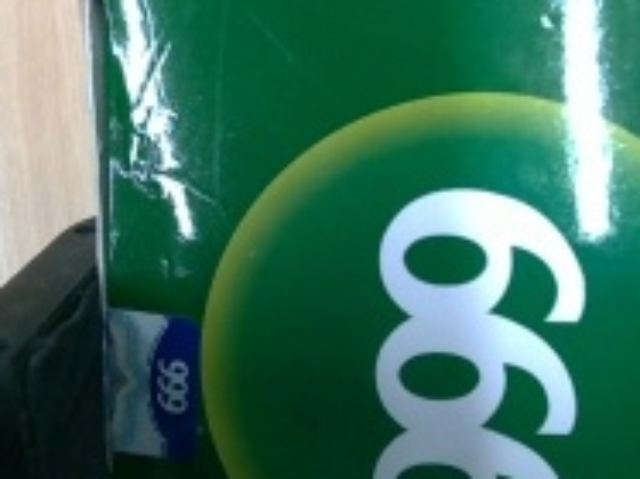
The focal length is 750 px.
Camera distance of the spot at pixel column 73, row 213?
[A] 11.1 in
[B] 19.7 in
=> [A]
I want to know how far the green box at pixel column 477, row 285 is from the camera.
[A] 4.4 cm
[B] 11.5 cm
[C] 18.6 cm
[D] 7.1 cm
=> [D]
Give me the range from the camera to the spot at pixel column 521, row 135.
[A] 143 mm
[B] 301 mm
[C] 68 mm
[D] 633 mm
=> [C]
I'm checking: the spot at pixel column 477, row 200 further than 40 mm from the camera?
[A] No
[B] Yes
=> [B]
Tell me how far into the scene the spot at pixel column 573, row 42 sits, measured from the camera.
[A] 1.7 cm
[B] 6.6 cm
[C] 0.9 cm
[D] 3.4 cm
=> [B]
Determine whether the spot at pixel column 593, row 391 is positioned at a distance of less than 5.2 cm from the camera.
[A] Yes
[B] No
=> [B]
